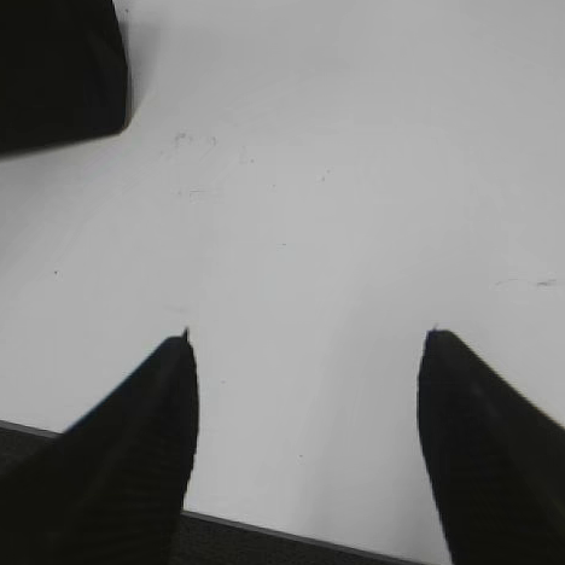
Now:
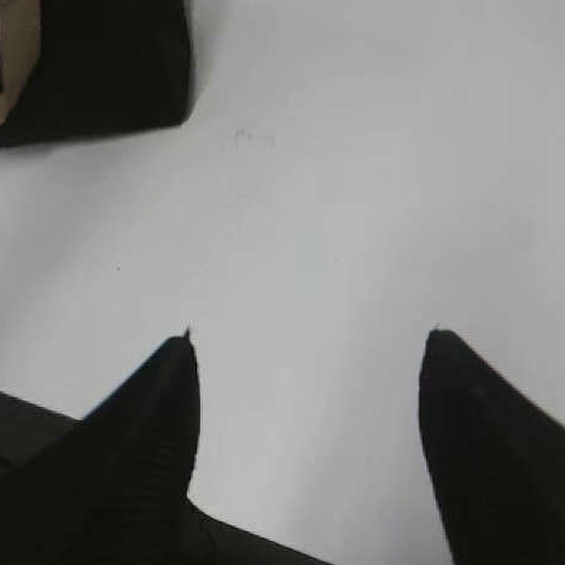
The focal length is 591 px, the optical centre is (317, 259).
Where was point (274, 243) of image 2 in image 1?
[225, 233]
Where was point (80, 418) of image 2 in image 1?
[25, 425]
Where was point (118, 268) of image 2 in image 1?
[62, 272]
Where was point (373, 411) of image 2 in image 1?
[343, 382]
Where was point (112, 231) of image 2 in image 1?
[54, 237]
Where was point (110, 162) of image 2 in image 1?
[49, 173]
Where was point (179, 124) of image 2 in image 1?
[119, 132]
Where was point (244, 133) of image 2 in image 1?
[187, 136]
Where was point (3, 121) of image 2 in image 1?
out of view
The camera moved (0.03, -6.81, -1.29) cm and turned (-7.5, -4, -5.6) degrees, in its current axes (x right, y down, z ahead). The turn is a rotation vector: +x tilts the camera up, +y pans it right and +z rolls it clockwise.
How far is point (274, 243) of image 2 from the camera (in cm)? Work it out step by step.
In image 1: (225, 233)
Lens distortion: small
Corrected for the turn = (225, 233) rotated by (7.5, 4, 5.6) degrees = (273, 148)
Parallax in y = 148 − 243 = -95 px
Pixels from centre = 148 − 259 = -111 px
Depth = (focal length × move down − pixels from centre × move ahead) / parallax = (591 × (-6.81) − (-111) × (-1.29)) / (-95) = (-4024.71 − 143.19) / (-95) = -4167.9 / (-95) = 43.9 cm
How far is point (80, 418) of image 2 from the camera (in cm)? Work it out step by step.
In image 1: (25, 425)
Lens distortion: small
Corrected for the turn = (25, 425) rotated by (7.5, 4, 5.6) degrees = (71, 315)
Parallax in y = 315 − 418 = -103 px
Pixels from centre = 315 − 259 = 56 px
Depth = (focal length × move down − pixels from centre × move ahead) / parallax = (591 × (-6.81) − 56 × (-1.29)) / (-103) = (-4024.71 − (-72.24)) / (-103) = -3952.47 / (-103) = 38.4 cm
